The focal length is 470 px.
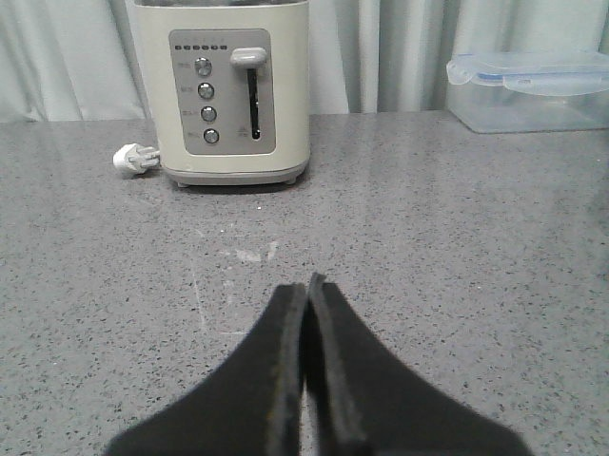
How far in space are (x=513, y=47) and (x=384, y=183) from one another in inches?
14.19

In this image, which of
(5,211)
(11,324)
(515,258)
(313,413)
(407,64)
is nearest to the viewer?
(313,413)

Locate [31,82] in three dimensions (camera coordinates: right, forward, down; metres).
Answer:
(-0.372, 0.640, -0.170)

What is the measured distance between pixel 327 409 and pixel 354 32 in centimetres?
63.5

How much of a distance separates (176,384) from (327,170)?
0.297 meters

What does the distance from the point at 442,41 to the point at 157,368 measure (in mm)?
594

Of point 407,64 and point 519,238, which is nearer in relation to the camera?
point 519,238

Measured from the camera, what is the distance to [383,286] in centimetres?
32.9

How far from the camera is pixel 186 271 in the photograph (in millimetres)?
349

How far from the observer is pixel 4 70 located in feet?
2.057

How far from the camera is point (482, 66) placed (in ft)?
1.925

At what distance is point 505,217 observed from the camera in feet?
1.353

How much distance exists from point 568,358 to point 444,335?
6.9 cm

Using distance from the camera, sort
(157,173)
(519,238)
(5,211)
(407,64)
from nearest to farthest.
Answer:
(519,238), (5,211), (157,173), (407,64)

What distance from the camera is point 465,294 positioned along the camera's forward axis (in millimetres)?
319

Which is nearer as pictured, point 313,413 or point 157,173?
point 313,413

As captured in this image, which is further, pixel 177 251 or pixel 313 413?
pixel 177 251

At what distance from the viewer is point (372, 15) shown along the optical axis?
62.5cm

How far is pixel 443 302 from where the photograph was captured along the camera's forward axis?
313mm

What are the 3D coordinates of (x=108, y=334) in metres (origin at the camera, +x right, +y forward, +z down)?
(-0.122, 0.292, 0.080)

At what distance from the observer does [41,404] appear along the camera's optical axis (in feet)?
0.814

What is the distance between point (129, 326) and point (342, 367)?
256mm

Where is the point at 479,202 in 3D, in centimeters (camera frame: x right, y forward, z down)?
(16.2, 43.6, -0.4)
